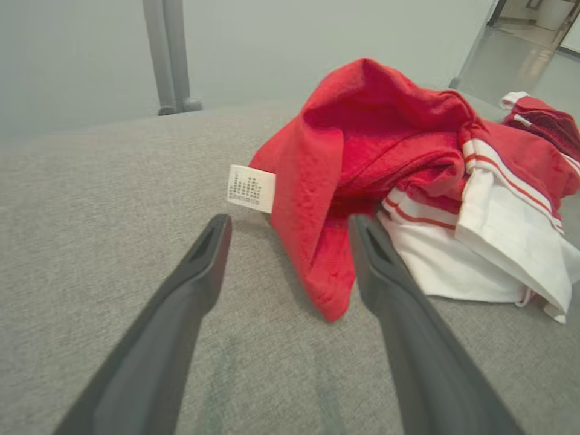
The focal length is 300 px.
From the lens, the surface at (151, 29) is about 20 in away.
The surface at (124, 242) lies at a distance from the surface at (514, 385) of about 10 in.
In this photo, of the surface at (514, 385) and the surface at (223, 132), the one closer to the camera is the surface at (514, 385).
Between the surface at (495, 139) and the surface at (2, 115), the greater distance from the camera belongs to the surface at (2, 115).
The distance from the surface at (151, 29) to the surface at (2, 115) is 12 in.
From the viewpoint of this photo, the surface at (456, 232) is 7 in away.
The surface at (124, 242) lies at roughly 8 in from the camera.
